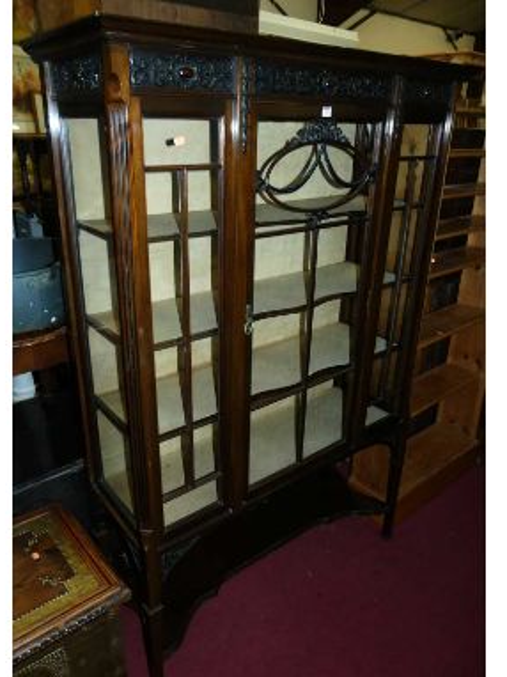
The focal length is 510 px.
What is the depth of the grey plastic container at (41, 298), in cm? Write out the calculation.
Edge pixels: (39, 269), (39, 330)
Actual size ≈ 20.4 cm
Apparent size = 330 - 269 = 61 px
Distance = focal length * actual size / apparent size = 510 * 20.4 / 61 = 170.6 cm
